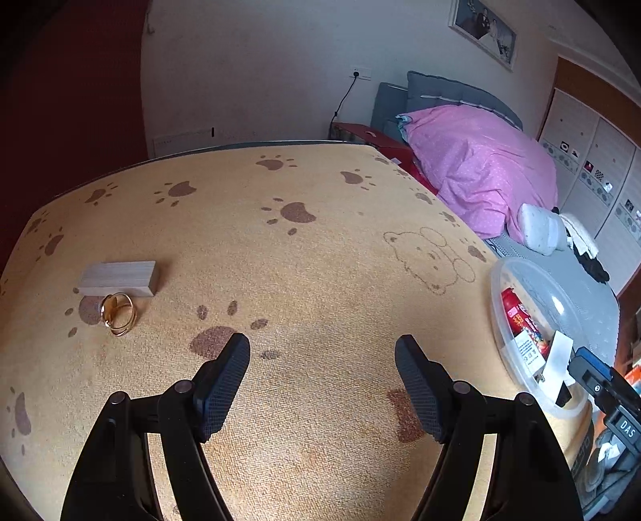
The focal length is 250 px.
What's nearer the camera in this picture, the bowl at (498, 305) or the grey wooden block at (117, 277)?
The grey wooden block is the nearer one.

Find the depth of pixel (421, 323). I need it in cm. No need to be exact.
Depth: 21 cm.

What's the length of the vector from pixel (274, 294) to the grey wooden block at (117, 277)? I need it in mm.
That's roughly 147 mm.

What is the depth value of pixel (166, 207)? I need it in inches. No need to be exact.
10 in, roughly.

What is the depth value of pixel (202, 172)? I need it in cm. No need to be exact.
That's 32 cm.

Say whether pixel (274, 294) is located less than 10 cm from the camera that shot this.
no

